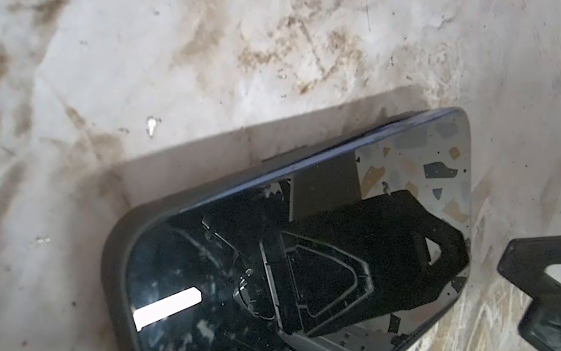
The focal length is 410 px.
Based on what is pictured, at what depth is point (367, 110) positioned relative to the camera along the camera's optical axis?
6.26 inches

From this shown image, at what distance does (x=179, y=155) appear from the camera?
10.1 centimetres

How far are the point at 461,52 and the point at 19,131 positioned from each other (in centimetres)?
19.4

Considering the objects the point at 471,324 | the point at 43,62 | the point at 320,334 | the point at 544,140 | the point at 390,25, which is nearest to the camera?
the point at 43,62

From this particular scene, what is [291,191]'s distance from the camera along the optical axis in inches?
4.32

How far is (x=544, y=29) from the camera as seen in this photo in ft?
0.948

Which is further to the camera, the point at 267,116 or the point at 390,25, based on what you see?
the point at 390,25

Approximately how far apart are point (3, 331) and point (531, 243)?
0.614 ft

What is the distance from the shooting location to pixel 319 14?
14.2 cm

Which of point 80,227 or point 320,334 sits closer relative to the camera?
point 80,227

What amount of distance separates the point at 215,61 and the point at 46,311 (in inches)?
2.82

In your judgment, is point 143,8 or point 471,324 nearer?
point 143,8

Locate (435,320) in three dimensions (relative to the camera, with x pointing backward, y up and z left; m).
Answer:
(-0.162, -0.051, -0.056)

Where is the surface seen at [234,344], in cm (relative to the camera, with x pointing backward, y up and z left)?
(-9.6, -3.8, 1.1)

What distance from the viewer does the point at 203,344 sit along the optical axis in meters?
0.089

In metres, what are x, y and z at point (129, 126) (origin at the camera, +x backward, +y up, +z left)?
(-0.092, 0.010, 0.035)

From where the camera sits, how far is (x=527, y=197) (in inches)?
10.48

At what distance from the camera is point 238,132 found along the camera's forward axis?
11.5cm

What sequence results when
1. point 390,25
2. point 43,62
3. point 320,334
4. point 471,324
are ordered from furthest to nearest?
point 471,324 > point 390,25 > point 320,334 > point 43,62

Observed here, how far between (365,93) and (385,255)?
5.5 centimetres

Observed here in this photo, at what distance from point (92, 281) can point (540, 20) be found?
0.968 ft

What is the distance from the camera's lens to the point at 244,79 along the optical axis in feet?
0.387

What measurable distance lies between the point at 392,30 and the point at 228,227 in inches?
4.38
